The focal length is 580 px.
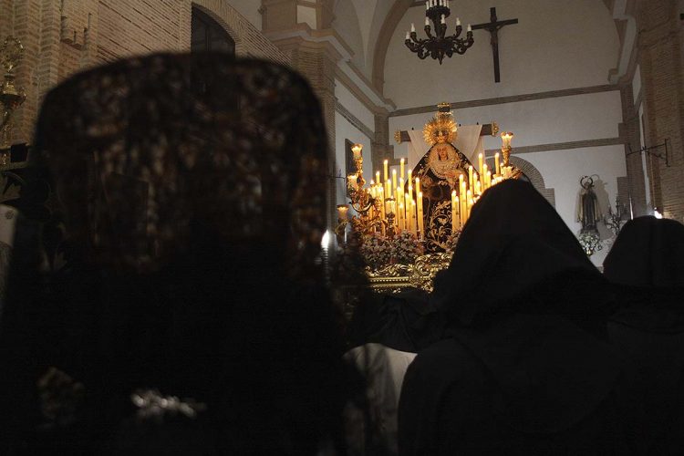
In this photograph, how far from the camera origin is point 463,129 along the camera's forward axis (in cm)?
962

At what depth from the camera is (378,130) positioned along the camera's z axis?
18266 millimetres

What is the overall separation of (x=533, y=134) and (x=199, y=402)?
57.7ft

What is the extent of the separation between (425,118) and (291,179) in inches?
712

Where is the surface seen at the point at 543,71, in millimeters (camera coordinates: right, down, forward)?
(6057, -4711, 17391)

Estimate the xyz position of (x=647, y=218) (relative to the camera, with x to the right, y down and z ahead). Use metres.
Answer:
(1.38, -0.04, 2.61)

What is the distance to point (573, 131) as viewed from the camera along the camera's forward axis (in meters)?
16.8

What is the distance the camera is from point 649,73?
38.7 feet

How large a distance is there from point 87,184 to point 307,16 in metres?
13.5

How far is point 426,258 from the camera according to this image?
6.47m

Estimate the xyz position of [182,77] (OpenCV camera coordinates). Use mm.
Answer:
(-259, -244, 939)

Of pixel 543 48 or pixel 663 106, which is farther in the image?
pixel 543 48

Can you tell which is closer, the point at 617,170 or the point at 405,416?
the point at 405,416

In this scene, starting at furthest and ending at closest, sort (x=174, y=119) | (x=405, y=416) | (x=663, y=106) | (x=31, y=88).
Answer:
1. (x=663, y=106)
2. (x=31, y=88)
3. (x=405, y=416)
4. (x=174, y=119)

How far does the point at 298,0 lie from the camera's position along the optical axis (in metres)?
13.2

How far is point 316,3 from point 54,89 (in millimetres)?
13643

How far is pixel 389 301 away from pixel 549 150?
46.8 ft

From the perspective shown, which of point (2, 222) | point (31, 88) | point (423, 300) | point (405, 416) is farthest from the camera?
point (31, 88)

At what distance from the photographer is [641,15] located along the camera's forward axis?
39.1 feet

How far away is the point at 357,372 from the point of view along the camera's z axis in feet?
3.35

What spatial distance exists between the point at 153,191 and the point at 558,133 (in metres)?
17.6

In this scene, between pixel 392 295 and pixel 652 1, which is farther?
pixel 652 1

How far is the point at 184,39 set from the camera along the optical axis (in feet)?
28.3
